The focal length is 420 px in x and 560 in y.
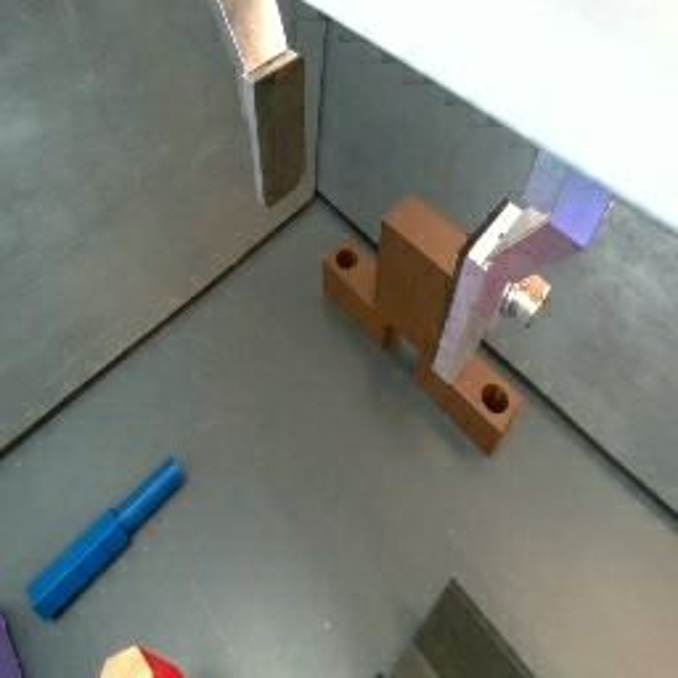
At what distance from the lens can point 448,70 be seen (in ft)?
0.242

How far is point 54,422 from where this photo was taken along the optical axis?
1.053 ft

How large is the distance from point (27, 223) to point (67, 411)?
110 mm

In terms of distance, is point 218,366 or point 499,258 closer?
point 499,258

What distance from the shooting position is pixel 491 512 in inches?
11.39

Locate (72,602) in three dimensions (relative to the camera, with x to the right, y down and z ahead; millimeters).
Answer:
(-165, 125, 262)

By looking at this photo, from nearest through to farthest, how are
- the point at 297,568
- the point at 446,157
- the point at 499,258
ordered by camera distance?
the point at 499,258 < the point at 297,568 < the point at 446,157

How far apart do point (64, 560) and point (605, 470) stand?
1.221ft

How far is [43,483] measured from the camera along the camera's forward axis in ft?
0.980

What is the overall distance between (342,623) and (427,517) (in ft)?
0.256

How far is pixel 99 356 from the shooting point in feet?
1.095

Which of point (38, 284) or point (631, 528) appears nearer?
point (631, 528)

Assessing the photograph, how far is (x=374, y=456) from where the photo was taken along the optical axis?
30.9 centimetres

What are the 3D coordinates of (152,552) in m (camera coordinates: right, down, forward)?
(-0.120, 0.106, 0.277)

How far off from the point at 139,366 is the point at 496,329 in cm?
29.9

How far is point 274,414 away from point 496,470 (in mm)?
170

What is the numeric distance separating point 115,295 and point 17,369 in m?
0.079

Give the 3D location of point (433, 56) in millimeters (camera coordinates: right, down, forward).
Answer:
(19, -39, 75)

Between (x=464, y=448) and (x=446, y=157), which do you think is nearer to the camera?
(x=464, y=448)

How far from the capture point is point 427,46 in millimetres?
75

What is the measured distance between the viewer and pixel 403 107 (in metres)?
0.384

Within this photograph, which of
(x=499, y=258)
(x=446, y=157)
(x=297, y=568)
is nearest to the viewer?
(x=499, y=258)

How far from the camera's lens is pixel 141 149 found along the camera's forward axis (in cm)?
34.3
